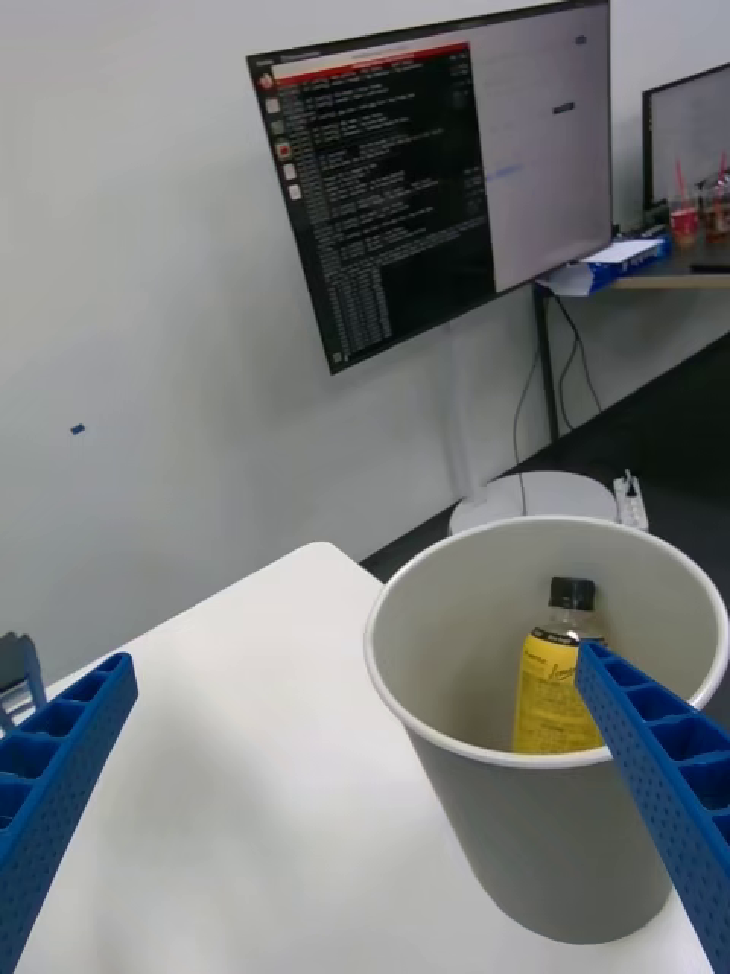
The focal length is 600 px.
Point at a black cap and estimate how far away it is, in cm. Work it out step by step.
Location: (563, 594)
Opposite edges: (551, 591), (594, 596)
Span in pixels = √((594 - 551)² + (596 - 591)²) = 43 px
Physical span ≈ 2.9 cm
Depth = focal length × physical span / span in pixels = 600 × 2.9 / 43 = 40.5 cm
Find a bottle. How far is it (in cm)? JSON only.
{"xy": [548, 708], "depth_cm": 40.7}
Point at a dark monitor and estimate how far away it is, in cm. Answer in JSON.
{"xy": [399, 184], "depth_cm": 138.6}
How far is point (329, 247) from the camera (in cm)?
133.2
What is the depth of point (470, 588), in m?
0.460
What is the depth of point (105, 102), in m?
1.329
